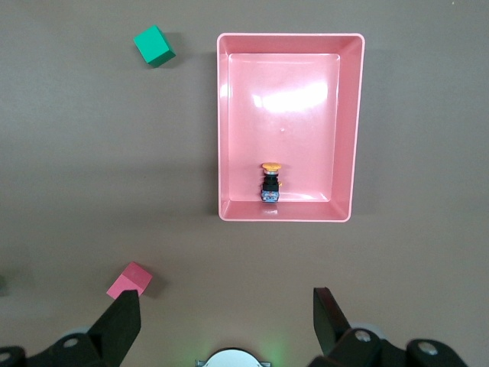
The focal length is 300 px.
To get to the green cube at x=157, y=51 in this view, which way must the pink bin at x=289, y=87 slide, left or right?
[A] left
[B] right
[A] left
I need the image direction: is the pink bin at x=289, y=87 up or down from the pink cube at x=134, y=278 in this shot?
[A] down
[B] up
[B] up
Does the green cube at x=157, y=51 come in wider than 5in?
[A] Yes
[B] No
[B] No
On the screen, to get to the green cube at x=157, y=51, which vertical direction does the pink cube at x=134, y=278 need to take?
[A] down
[B] up
[B] up
Moving the pink cube at x=134, y=278 horizontally to reach the pink bin at x=289, y=87: right or left?
[A] right
[B] left
[A] right
